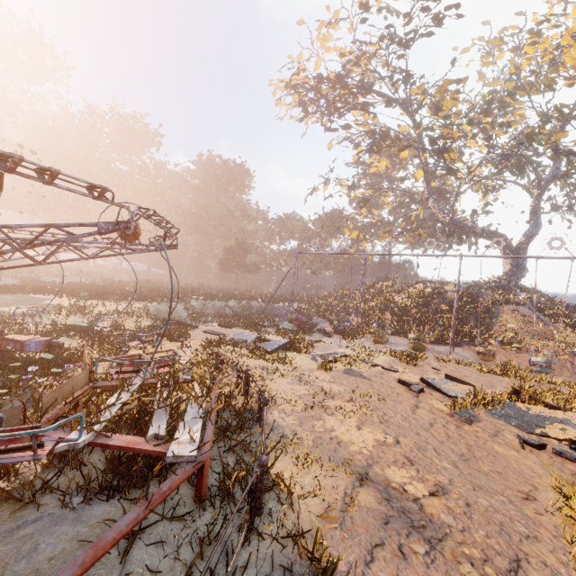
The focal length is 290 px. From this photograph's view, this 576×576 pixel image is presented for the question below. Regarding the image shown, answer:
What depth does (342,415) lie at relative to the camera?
7090 millimetres

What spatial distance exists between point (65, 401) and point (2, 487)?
1319 mm

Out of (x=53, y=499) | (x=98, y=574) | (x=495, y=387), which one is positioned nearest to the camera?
(x=98, y=574)

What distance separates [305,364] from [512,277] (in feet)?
86.4

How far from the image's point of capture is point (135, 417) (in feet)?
19.0

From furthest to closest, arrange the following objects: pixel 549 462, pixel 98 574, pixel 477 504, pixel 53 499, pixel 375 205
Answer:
pixel 375 205, pixel 549 462, pixel 477 504, pixel 53 499, pixel 98 574

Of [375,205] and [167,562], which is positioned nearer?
[167,562]

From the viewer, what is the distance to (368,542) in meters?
3.62

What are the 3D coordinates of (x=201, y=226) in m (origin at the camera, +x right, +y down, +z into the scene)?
(-18.16, -12.89, 60.22)

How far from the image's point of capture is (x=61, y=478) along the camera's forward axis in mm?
4234

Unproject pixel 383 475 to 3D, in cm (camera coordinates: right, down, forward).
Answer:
(165, 324, 497)

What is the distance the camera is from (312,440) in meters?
5.86

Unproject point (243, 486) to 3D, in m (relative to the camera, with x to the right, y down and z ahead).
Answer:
(-0.69, 3.05, 4.43)

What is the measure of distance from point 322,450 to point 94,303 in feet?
64.5

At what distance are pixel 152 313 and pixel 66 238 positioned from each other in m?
16.4

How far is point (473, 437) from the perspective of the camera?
23.9 ft

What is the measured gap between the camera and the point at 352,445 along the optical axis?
572cm

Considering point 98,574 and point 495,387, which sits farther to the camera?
point 495,387

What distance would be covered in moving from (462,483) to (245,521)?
400 cm

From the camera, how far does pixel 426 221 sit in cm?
5047

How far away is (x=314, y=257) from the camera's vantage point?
192 ft

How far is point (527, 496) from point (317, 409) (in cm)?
423

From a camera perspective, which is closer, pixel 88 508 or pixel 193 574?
pixel 193 574
